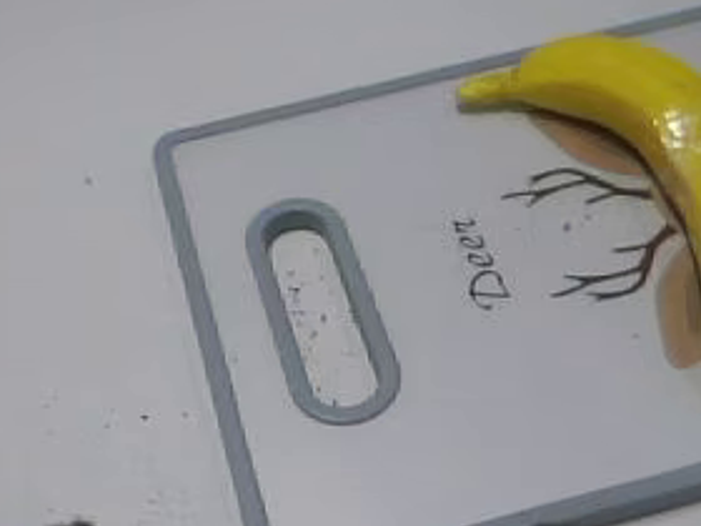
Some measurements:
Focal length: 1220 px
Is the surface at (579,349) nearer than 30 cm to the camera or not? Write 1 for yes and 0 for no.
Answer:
0
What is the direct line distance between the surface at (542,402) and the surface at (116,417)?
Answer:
Roughly 14.9 cm.
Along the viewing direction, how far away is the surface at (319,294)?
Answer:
Roughly 46.2 cm.
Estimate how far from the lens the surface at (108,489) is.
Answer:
Roughly 41.3 cm.
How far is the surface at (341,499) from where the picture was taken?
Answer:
Roughly 40.0 cm.
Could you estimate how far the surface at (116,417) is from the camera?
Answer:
Roughly 43.2 cm.
